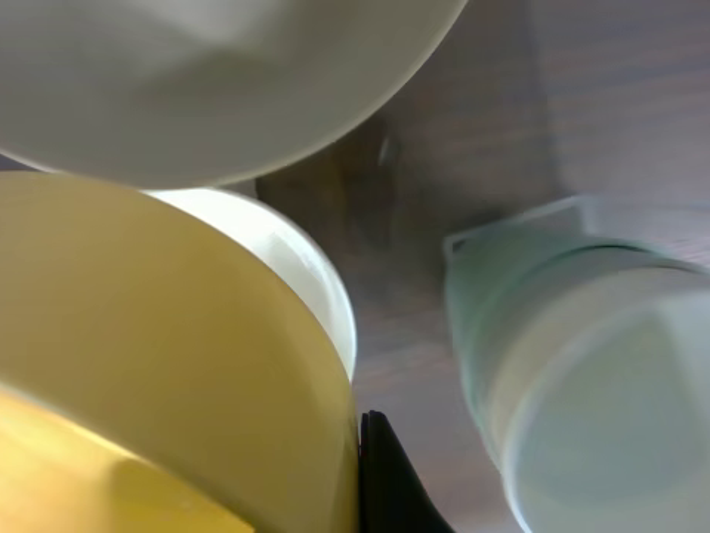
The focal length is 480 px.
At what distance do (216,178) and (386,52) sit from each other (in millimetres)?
63

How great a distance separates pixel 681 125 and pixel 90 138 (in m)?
0.244

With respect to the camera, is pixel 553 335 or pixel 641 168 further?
pixel 641 168

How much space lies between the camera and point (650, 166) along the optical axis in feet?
0.729

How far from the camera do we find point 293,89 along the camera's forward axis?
16.8 cm

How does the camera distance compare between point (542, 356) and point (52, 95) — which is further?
point (52, 95)

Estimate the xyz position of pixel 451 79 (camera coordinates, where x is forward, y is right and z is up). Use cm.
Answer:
(21.0, 4.2, 8.2)

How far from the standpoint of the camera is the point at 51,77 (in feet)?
0.540

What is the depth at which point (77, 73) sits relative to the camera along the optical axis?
0.563 ft

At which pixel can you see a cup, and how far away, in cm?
[654,400], 11.1 cm

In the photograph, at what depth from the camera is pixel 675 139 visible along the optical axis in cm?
21.9

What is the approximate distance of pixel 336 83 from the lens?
0.153 meters

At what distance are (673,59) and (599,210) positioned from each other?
7.2cm

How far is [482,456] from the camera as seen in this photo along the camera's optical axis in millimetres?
261

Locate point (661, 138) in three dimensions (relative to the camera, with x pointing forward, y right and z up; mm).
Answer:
(219, 141, 59)

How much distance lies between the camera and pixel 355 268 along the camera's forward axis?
0.231 meters

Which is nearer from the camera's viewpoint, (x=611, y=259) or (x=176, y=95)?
(x=611, y=259)

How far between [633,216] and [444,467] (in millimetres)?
162
